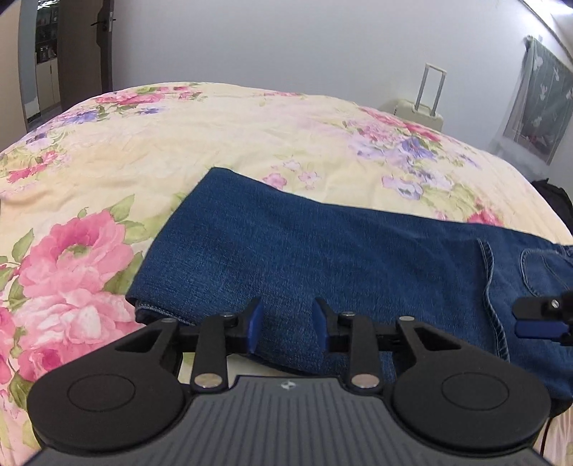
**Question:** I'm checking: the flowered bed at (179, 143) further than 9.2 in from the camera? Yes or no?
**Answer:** yes

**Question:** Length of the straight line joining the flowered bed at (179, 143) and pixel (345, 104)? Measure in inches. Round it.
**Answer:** 22

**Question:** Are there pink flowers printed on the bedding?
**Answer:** Yes, the bedding has pink flowers printed on it.

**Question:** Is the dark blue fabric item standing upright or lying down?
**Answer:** Lying down

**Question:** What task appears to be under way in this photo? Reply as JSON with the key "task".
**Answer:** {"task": "folding or arranging a piece of clothing on a bed"}

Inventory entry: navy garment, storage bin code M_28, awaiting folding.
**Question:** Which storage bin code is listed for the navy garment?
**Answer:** M_28

